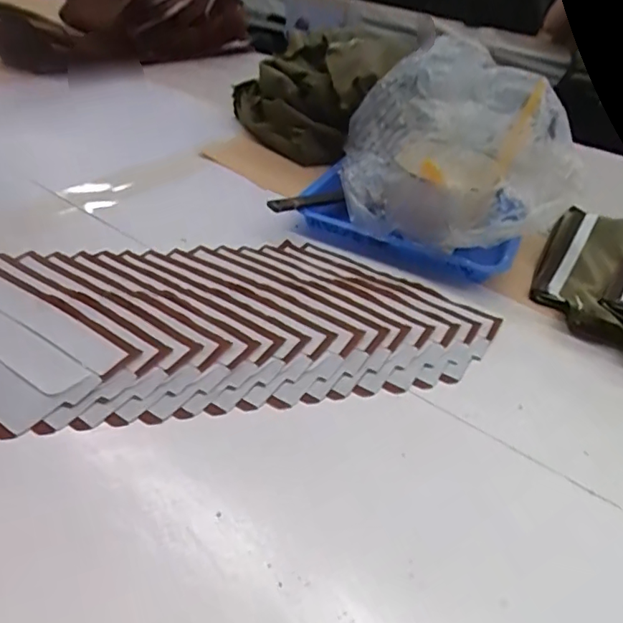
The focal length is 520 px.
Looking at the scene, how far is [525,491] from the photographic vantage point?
1.329 ft

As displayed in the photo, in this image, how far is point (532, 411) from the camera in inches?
18.62

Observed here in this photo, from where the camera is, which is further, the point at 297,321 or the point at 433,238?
the point at 433,238

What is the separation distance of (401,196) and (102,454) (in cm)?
41.8

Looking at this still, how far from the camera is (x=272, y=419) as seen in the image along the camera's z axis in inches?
17.28

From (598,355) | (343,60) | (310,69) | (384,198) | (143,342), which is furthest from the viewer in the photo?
(310,69)

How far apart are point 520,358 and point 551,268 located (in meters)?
0.168

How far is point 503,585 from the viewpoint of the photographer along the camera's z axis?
0.347 metres

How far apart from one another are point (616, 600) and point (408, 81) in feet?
1.690

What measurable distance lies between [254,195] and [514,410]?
20.39 inches

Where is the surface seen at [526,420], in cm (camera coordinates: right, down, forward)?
(19.1, 9.7, 46.5)

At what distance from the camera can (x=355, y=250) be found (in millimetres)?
652

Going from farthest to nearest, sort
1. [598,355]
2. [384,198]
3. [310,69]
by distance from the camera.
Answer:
[310,69] → [384,198] → [598,355]

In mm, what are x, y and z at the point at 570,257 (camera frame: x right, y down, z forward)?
(313, -66, 639)

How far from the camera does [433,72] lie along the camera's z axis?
0.569m

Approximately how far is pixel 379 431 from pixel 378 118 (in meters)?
0.387

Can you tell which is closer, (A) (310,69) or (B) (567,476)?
(B) (567,476)

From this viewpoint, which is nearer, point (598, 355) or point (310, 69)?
point (598, 355)

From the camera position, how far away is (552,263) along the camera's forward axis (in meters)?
0.638

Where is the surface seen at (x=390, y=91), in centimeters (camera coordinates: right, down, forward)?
(9.0, -25.1, 60.3)

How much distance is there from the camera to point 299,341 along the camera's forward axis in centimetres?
50.1

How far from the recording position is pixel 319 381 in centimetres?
47.3
